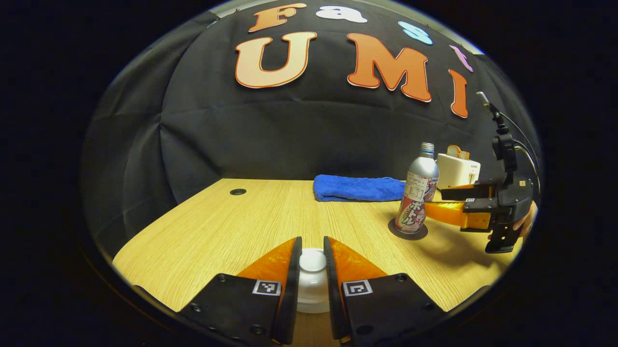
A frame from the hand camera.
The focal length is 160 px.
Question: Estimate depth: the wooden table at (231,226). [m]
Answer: 0.284

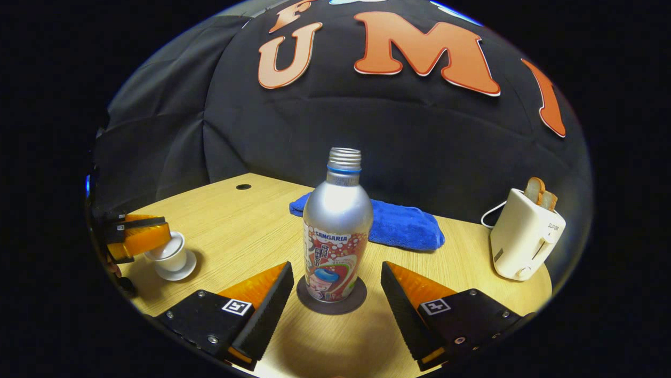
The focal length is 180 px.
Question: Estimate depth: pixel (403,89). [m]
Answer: 0.292

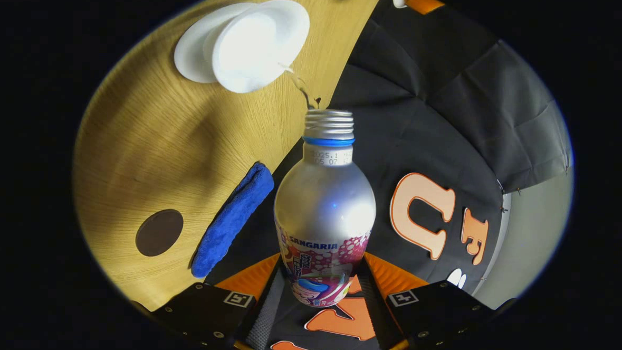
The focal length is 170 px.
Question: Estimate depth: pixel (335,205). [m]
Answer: 0.077

